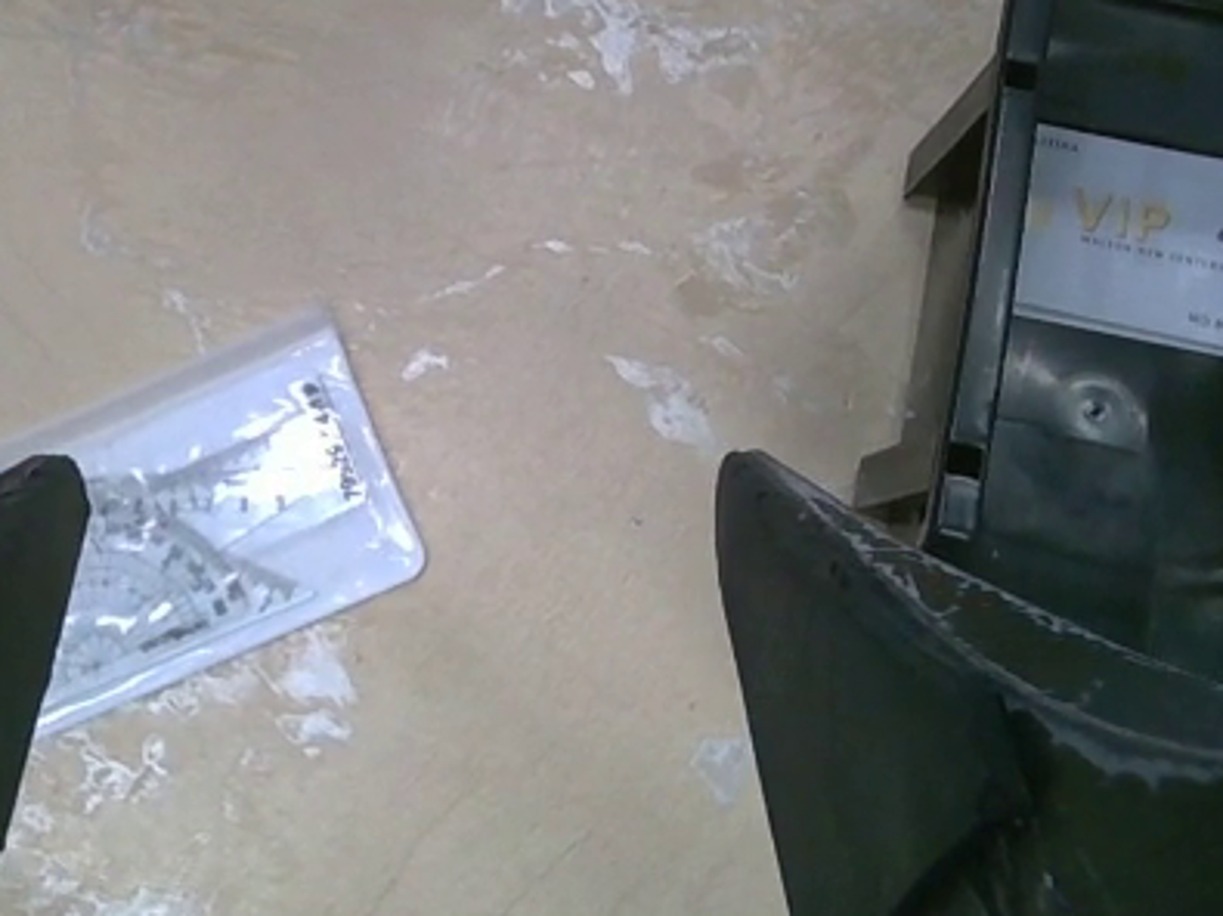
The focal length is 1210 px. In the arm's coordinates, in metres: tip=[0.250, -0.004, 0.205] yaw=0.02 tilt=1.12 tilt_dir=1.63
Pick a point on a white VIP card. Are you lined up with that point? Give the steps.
White VIP card: at (1159, 246)
Going straight down, the gripper lands at: (483, 564)
Gap right in the image ≈ 0.190 m
Gap up in the image ≈ 0.083 m
Image right, in the arm's axes = (cos(yaw), sin(yaw)) = (cos(0.02), sin(0.02)) = (1.000, 0.020)
Image up, in the arm's axes = (-sin(yaw), cos(yaw)) = (-0.020, 1.000)
Move = gap right * image right + gap up * image up = 0.190 * (1.000, 0.020) + 0.083 * (-0.020, 1.000) = (0.188, 0.087) m
Target = tip + move = (0.250, -0.004) + (0.188, 0.087) = (0.438, 0.083) m
Length of the move = sqrt(0.188^2 + 0.087^2) = 0.207 m
Lined up (within 0.02 m)? 0.207 >= 0.02, so no
